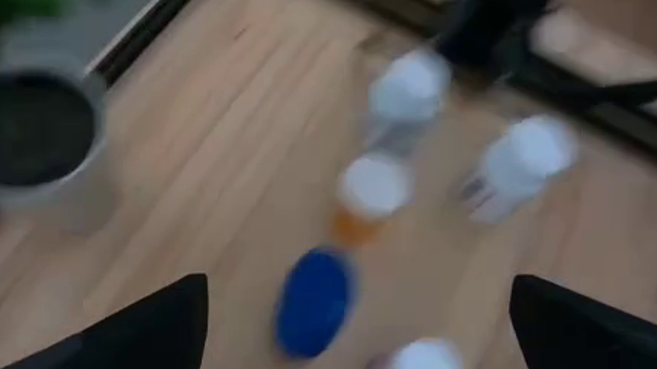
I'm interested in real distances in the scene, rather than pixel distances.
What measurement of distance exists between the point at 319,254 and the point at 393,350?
11.8cm

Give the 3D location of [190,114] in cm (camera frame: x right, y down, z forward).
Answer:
(-16.4, -8.2, 57.4)

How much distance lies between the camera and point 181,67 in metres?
0.601

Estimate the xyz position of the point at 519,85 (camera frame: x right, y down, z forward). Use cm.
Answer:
(26.2, -13.5, 66.8)

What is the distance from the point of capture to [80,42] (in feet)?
1.930

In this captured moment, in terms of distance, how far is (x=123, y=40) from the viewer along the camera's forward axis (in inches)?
23.16

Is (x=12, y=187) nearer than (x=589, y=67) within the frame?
Yes

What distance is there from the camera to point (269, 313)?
34.2 cm

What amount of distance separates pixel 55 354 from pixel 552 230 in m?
0.613

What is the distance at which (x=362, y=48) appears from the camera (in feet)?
2.177

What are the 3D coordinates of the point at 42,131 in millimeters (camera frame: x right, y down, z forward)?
(-244, -45, 408)

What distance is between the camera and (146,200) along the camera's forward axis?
0.519 meters

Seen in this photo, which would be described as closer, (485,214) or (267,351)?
(267,351)

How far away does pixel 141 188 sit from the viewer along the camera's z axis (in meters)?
0.523

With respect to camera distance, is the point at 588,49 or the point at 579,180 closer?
the point at 579,180

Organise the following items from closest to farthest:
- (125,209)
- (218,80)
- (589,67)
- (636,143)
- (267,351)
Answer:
(267,351) → (125,209) → (218,80) → (636,143) → (589,67)

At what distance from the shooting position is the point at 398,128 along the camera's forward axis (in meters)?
0.382

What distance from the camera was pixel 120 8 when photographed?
0.620 m

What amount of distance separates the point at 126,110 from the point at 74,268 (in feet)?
0.635

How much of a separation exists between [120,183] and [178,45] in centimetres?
20.1

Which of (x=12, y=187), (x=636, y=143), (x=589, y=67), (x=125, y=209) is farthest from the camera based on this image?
(x=589, y=67)

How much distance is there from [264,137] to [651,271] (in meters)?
0.506

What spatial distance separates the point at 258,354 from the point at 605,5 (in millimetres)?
1795
